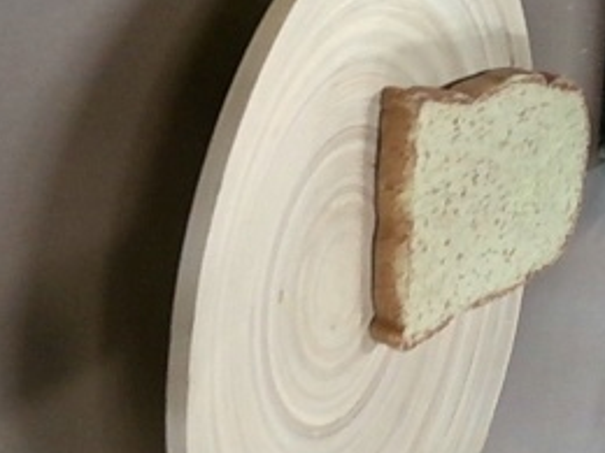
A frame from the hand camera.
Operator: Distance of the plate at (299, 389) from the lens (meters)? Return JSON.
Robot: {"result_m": 0.363}
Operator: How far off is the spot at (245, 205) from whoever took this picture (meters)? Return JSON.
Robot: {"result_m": 0.296}
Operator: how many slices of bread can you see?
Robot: just one
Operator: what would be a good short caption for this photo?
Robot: bread slice on a round wooden board
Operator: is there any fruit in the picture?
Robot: no, there isn't
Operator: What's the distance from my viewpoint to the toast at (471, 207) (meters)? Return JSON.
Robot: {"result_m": 0.416}
